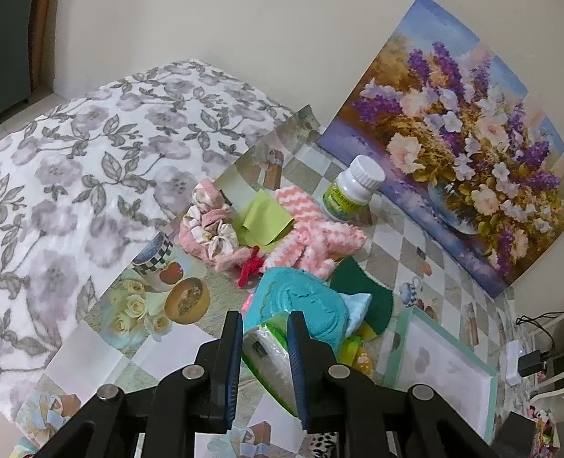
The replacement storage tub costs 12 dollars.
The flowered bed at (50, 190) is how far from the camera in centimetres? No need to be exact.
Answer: 25
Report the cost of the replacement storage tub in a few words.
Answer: 12 dollars
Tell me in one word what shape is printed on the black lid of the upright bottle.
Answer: White
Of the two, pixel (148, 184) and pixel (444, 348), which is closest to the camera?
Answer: pixel (148, 184)
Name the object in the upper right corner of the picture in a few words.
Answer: A painting of flowers
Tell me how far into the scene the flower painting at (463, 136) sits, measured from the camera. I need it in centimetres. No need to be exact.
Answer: 44
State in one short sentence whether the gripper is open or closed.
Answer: The gripper is open.
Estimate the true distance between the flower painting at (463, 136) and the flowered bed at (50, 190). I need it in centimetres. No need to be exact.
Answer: 67
